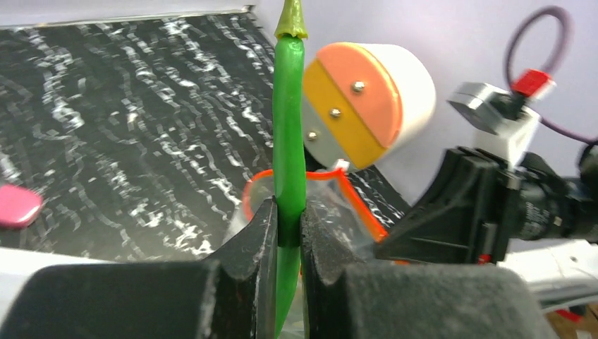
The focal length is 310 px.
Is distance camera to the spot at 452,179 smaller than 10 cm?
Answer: No.
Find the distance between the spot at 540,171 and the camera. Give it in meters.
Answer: 0.252 m.
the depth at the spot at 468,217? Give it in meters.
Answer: 0.254 m.
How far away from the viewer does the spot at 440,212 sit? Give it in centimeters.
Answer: 25.8 cm.
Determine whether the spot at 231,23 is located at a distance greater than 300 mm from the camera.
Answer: Yes.
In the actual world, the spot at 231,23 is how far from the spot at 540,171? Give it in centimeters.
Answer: 74.3 cm.
